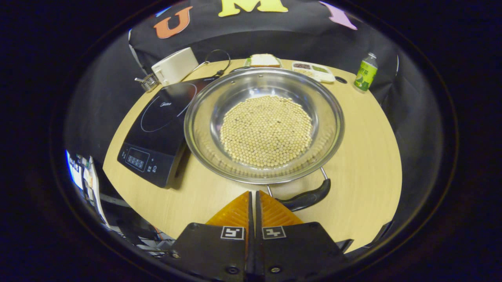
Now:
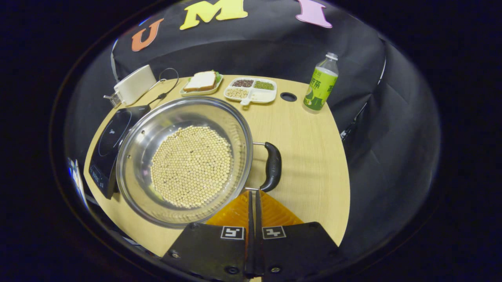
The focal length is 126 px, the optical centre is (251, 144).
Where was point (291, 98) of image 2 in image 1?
[342, 81]
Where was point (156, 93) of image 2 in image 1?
[209, 71]
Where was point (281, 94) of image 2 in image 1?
[335, 77]
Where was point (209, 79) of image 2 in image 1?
[272, 60]
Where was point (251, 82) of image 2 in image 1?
[308, 66]
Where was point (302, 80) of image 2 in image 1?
[339, 68]
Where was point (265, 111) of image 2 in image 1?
[332, 89]
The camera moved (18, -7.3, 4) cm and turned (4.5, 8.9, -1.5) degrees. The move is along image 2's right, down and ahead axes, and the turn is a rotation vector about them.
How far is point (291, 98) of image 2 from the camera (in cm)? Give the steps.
In image 1: (342, 81)
Lens distortion: too large to triangulate
Depth: about 36.9 cm
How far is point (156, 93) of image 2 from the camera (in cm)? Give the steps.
In image 1: (209, 71)
Lens distortion: too large to triangulate
Depth: about 41.9 cm
